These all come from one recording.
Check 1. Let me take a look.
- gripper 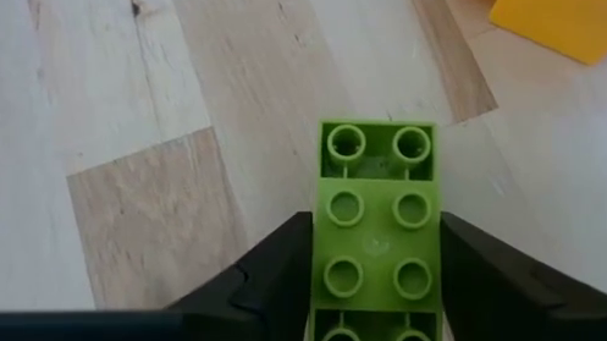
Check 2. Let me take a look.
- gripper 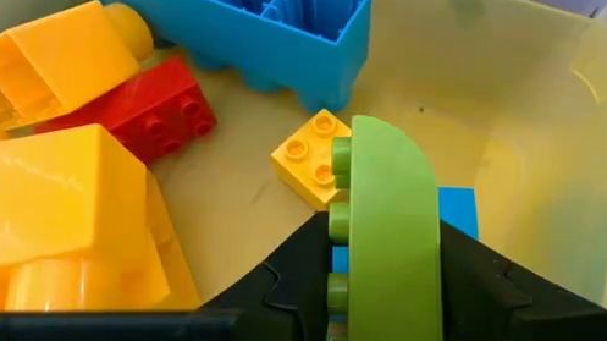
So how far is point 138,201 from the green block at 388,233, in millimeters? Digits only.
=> 90
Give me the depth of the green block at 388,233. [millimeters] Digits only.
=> 82
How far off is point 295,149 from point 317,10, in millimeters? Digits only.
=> 58
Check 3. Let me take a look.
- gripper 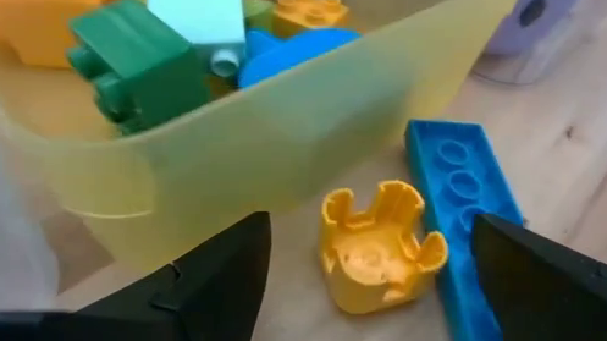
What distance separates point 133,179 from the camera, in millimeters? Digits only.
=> 77
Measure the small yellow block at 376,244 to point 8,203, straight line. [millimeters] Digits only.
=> 117
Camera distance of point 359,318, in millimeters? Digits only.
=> 120
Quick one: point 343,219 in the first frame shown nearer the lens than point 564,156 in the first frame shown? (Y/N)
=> Y.
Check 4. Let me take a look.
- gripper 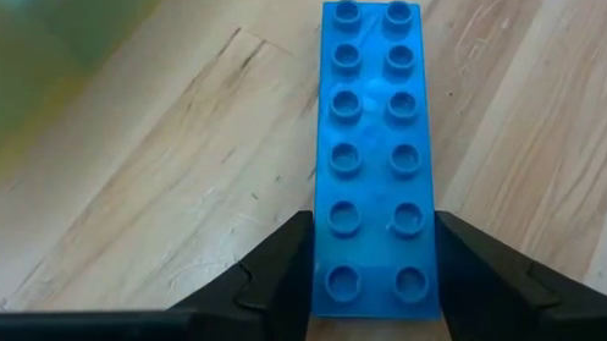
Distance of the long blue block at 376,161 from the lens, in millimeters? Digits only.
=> 100
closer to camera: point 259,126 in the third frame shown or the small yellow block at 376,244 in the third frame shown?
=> point 259,126 in the third frame shown
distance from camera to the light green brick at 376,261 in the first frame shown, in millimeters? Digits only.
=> 92
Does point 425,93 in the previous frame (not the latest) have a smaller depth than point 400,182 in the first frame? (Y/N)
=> N.
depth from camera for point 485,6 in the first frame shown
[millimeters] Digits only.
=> 131
